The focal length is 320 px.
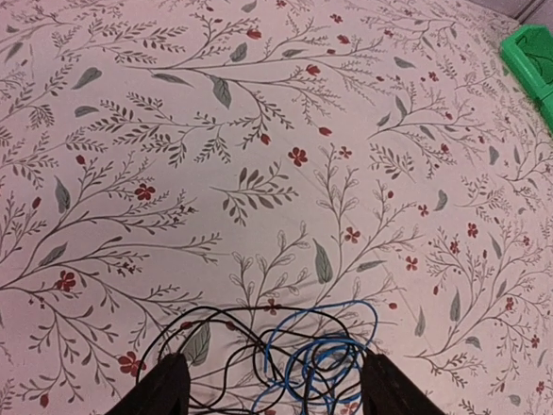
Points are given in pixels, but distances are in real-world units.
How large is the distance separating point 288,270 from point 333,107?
0.160 metres

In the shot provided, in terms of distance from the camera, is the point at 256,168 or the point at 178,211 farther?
the point at 256,168

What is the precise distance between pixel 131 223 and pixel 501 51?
2.035ft

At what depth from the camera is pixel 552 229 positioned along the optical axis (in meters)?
0.332

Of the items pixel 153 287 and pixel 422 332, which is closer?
pixel 153 287

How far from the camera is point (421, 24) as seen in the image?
0.395 metres

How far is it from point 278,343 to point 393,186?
17.1cm

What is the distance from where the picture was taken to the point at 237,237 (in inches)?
9.26

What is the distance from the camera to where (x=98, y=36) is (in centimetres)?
26.4

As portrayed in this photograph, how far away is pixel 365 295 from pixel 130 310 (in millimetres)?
178

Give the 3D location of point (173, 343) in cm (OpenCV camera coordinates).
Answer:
(-7.1, 9.4, 20.0)

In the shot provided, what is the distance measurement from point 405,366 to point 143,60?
35.9 centimetres

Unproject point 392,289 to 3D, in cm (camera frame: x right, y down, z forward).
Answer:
(9.6, 6.8, 25.0)

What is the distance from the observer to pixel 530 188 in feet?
1.122

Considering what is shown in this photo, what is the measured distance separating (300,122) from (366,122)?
0.070 m

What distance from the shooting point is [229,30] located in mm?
300

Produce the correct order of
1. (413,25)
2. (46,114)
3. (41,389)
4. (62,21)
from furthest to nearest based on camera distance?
(413,25) → (62,21) → (46,114) → (41,389)

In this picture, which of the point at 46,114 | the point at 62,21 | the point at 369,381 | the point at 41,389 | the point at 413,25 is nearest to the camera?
the point at 369,381

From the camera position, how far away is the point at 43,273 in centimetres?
19.1

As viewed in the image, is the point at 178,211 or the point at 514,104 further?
the point at 514,104

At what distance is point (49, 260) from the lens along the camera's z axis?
19.5 centimetres

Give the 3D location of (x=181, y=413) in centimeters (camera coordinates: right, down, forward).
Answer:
(-2.9, 6.4, 8.3)

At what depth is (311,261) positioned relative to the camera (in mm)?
242
